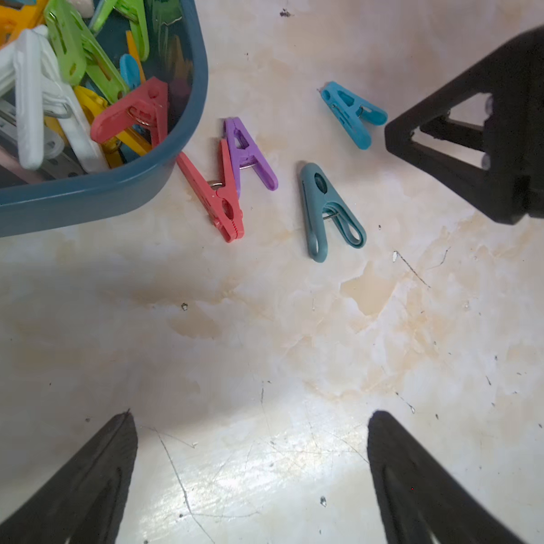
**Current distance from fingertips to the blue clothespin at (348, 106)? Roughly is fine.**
Approximately 20 centimeters.

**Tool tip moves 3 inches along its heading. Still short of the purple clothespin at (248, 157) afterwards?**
Yes.

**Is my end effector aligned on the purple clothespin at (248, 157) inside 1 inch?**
No.

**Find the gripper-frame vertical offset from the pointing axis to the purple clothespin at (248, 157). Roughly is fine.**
Up 6 centimeters.

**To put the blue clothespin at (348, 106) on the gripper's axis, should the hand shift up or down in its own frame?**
Up.

